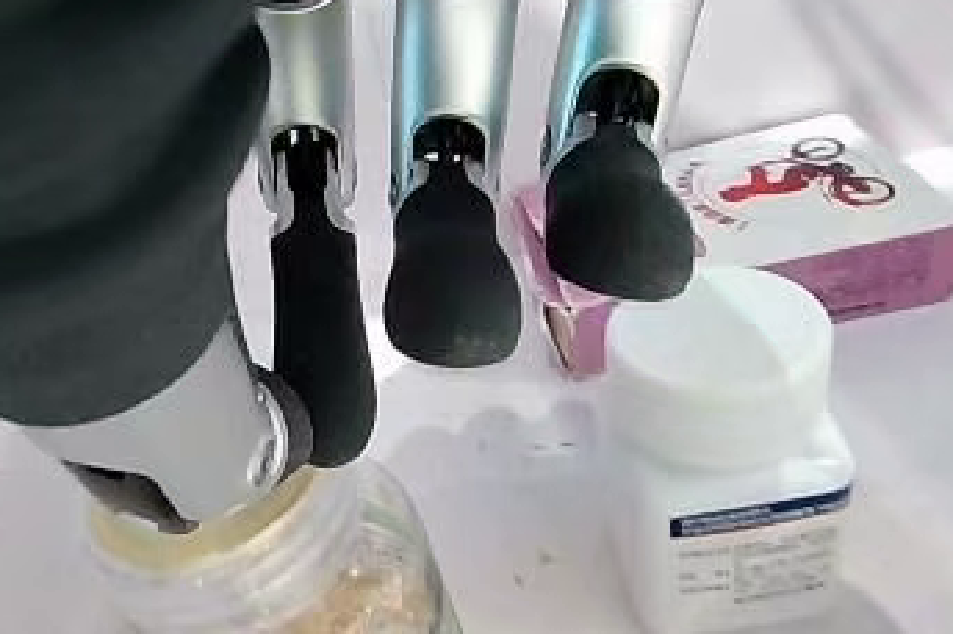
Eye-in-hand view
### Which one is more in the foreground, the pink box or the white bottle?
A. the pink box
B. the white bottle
B

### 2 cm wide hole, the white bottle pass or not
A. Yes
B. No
B

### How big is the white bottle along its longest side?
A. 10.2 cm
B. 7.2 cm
B

